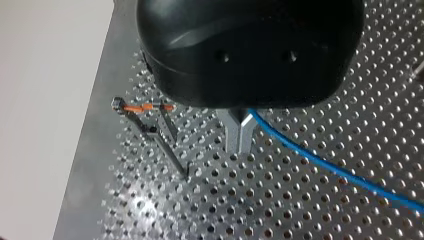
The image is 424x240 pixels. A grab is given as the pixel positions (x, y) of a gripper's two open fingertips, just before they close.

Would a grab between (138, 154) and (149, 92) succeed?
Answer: Yes

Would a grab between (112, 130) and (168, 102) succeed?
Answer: Yes

